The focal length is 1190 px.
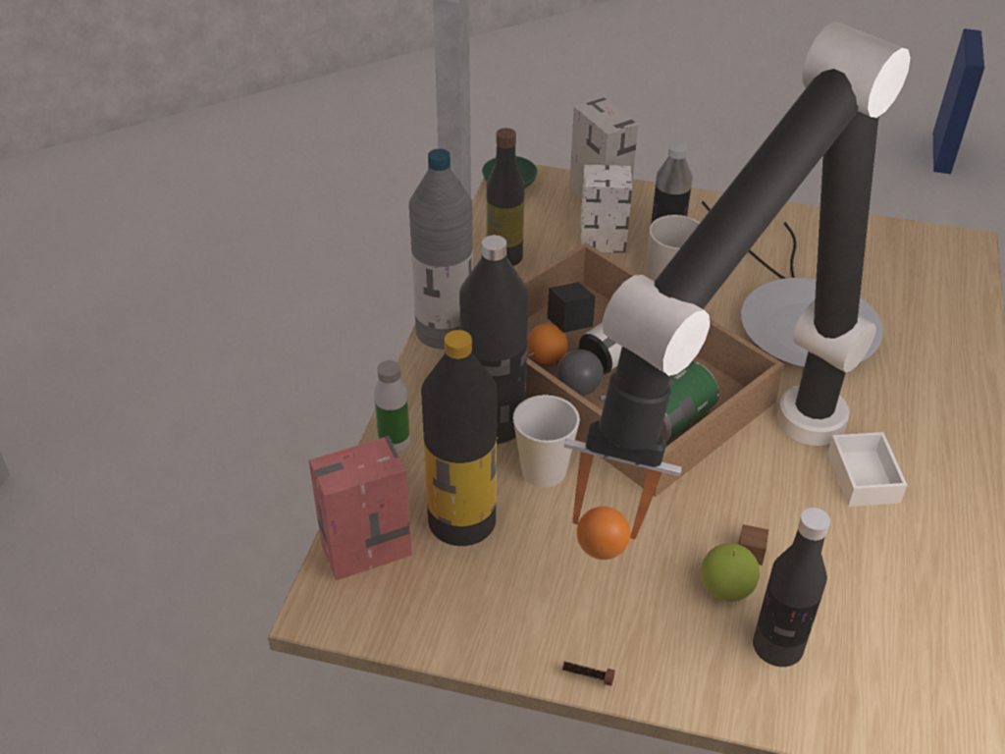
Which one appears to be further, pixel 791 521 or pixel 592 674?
pixel 791 521

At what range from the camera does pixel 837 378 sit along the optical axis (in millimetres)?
1570

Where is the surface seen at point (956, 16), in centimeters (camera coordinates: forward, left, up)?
(440.9, -168.7, 134.1)

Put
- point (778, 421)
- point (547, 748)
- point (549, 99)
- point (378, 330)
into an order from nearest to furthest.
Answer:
point (778, 421) < point (547, 748) < point (378, 330) < point (549, 99)

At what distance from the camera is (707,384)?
5.318 ft

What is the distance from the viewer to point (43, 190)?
3540 mm

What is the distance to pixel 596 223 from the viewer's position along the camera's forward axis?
190.5 centimetres

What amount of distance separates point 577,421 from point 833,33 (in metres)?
0.574

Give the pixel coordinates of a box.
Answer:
(606,207)

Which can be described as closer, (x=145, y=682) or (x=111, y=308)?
(x=145, y=682)

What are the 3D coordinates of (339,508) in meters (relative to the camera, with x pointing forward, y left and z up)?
(1.373, 0.189, -0.152)

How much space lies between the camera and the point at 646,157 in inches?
145.63

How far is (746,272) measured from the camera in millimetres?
1909

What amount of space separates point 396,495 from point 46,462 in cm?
163.8

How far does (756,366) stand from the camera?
1674 millimetres

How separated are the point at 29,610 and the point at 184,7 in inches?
79.49

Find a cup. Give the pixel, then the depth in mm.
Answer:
(545, 425), 1582 mm

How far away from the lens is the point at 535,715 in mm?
2282

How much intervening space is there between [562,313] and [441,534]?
388 mm
